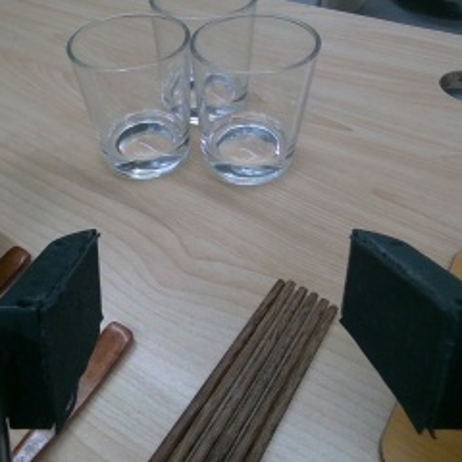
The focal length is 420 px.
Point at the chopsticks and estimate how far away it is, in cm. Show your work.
Location: (251, 376)
Endpoints: (218, 366), (283, 413)
Apparent size = √((283 − 218)² + (413 − 366)²) = 80 px
Actual size ≈ 3.5 cm
Depth = focal length × actual size ÷ apparent size = 420 × 3.5 ÷ 80 = 18.4 cm
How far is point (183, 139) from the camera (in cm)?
28.3
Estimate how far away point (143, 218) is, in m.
0.267
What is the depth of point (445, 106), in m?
0.321
